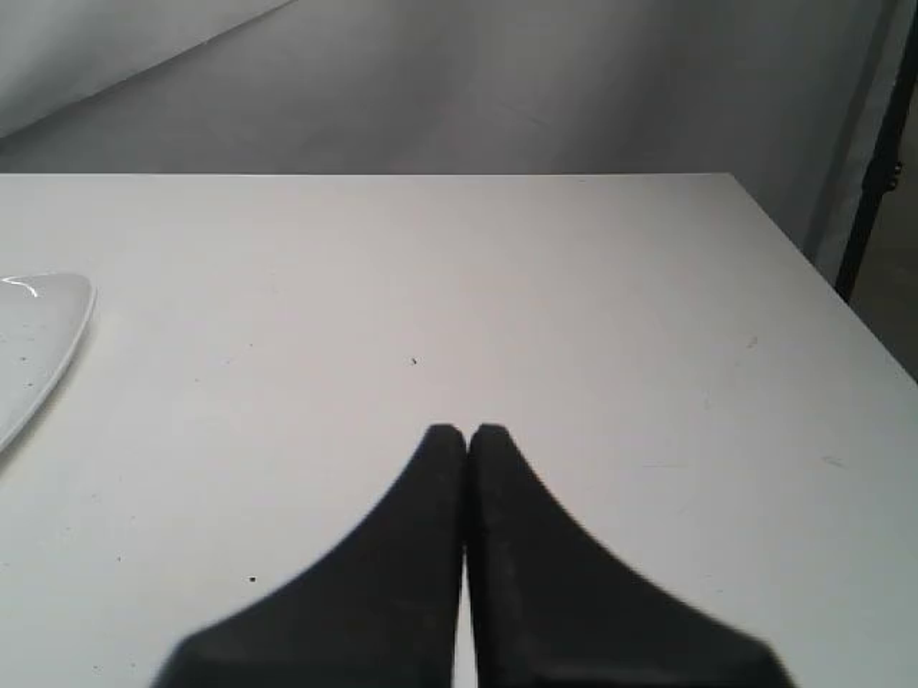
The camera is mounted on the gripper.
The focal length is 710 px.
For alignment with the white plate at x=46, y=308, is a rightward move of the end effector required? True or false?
False.
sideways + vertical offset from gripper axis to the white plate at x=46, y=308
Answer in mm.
left by 266, then down by 85
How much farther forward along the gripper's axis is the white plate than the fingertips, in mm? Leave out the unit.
340
